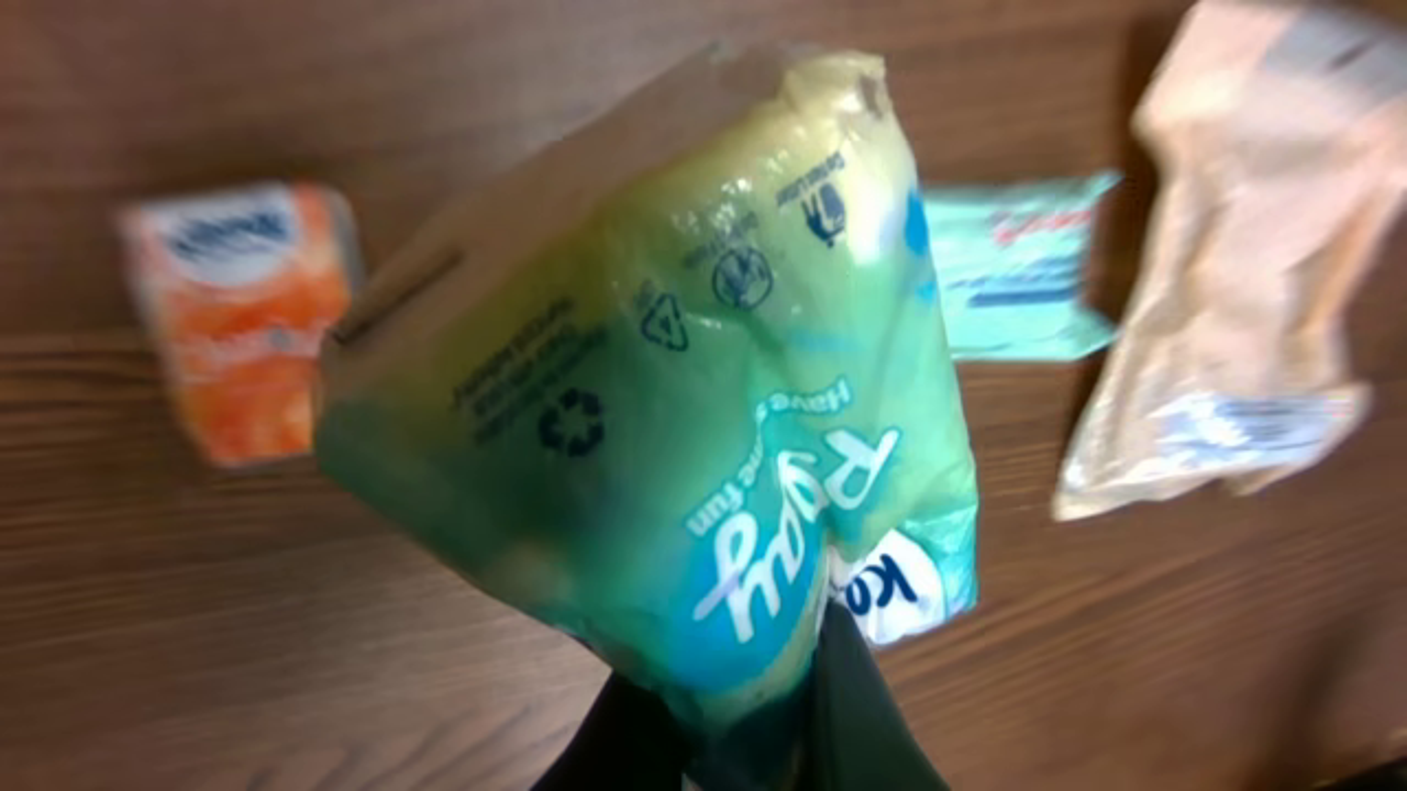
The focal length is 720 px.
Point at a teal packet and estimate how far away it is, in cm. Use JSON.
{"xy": [1007, 231], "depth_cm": 26.5}
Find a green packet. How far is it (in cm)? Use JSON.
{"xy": [643, 405], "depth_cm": 6.0}
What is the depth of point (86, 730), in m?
0.238
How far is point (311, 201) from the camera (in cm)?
19.7
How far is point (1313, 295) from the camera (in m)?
0.333
